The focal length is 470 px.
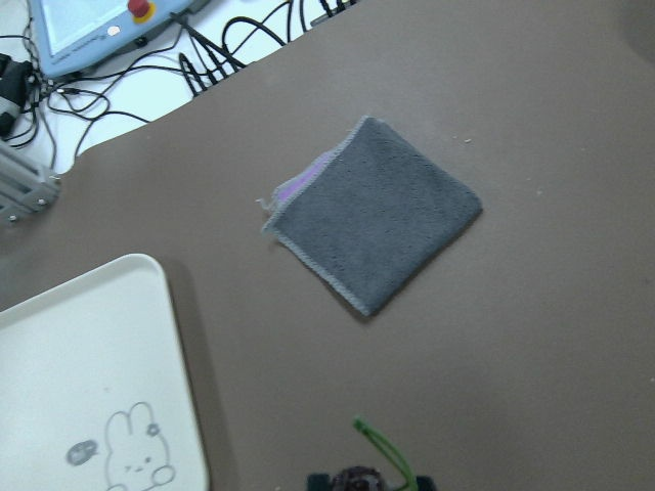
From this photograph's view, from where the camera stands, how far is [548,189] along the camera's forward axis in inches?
13.34

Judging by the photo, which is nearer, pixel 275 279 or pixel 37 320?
pixel 275 279

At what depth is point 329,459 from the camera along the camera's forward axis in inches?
12.35

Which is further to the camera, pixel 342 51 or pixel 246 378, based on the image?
pixel 342 51

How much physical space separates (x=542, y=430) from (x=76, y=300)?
1.248ft

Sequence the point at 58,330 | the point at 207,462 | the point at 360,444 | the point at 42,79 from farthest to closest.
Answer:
the point at 42,79 → the point at 58,330 → the point at 207,462 → the point at 360,444

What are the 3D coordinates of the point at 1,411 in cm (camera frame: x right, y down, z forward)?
(-27.6, 14.1, 39.6)

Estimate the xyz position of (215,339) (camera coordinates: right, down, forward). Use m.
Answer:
(-0.088, 0.074, 0.367)

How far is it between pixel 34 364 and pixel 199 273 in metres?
0.17

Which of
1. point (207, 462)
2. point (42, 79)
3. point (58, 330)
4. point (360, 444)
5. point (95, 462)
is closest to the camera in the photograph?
point (360, 444)

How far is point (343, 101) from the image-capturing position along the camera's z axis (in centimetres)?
41.6

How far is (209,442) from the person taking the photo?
340 millimetres

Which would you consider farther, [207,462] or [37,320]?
[37,320]

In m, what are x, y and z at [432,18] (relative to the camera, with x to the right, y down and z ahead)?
(0.092, -0.201, 0.422)

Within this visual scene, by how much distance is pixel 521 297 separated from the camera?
1.042 feet

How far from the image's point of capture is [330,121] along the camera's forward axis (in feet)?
1.35

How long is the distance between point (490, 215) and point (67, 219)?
0.39 metres

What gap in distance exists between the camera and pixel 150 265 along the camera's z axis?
15.86 inches

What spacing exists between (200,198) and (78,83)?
1.342 feet

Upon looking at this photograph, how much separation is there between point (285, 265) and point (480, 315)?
151 millimetres

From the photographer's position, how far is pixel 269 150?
419mm

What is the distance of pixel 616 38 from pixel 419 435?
1.098 feet

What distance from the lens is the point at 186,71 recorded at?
0.63 m
